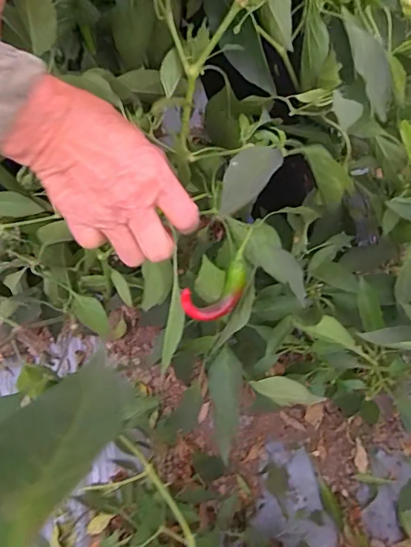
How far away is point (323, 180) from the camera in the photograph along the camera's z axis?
387mm

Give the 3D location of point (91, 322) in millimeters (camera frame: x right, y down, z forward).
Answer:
(-128, 55, 495)

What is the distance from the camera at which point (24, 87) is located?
0.823 ft

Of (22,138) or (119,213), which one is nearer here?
(22,138)

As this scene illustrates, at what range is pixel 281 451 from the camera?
688 mm

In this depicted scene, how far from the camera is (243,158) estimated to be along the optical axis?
10.39 inches

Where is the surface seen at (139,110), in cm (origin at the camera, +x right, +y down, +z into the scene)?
(-5.1, -12.7, 34.2)

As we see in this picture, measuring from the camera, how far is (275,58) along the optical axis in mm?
392

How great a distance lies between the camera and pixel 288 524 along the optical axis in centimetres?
63.7

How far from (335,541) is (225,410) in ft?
0.791

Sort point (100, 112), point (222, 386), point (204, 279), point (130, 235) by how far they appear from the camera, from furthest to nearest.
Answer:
point (222, 386)
point (204, 279)
point (130, 235)
point (100, 112)

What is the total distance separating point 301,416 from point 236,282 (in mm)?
431

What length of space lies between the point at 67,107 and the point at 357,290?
0.254 m

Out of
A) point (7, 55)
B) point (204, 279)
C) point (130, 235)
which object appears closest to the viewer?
point (7, 55)

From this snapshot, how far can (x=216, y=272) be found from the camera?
1.162 feet

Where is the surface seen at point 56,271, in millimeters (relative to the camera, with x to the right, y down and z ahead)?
(-161, -2, 472)

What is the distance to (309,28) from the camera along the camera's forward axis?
35.3 centimetres

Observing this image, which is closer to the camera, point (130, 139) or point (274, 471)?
point (130, 139)

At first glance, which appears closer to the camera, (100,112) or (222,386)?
(100,112)

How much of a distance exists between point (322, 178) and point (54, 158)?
8.90 inches

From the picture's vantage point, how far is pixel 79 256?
0.499 m

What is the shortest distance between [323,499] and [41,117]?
0.647m

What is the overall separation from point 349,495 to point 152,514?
334mm
